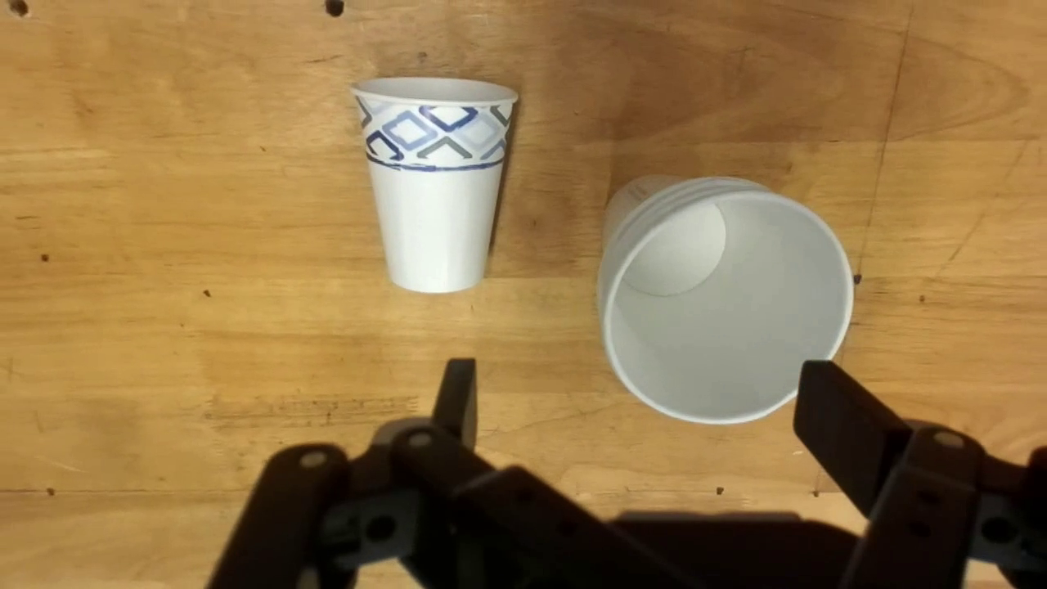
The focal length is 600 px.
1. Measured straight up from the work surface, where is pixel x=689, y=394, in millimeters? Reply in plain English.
It's 131 mm up.
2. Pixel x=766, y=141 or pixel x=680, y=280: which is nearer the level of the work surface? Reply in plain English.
Pixel x=766, y=141 is lower.
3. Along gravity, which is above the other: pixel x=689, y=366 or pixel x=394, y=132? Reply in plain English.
Pixel x=689, y=366 is higher.
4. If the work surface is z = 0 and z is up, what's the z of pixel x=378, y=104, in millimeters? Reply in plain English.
It's 66 mm up.
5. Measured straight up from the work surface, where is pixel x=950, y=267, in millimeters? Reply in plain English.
It's 0 mm up.
